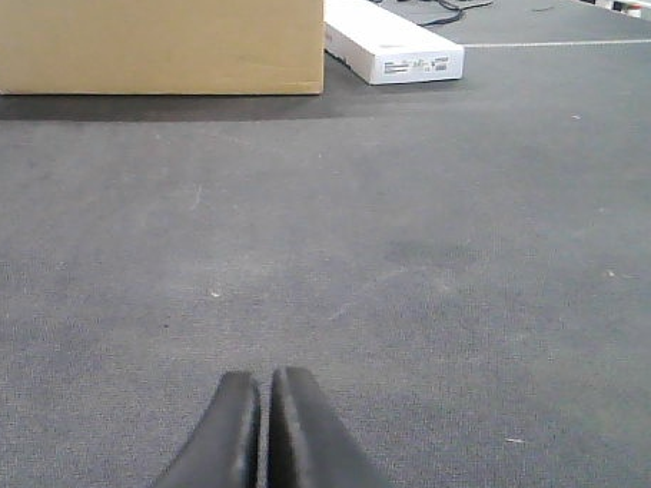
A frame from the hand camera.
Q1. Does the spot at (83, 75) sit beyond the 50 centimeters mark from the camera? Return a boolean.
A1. True

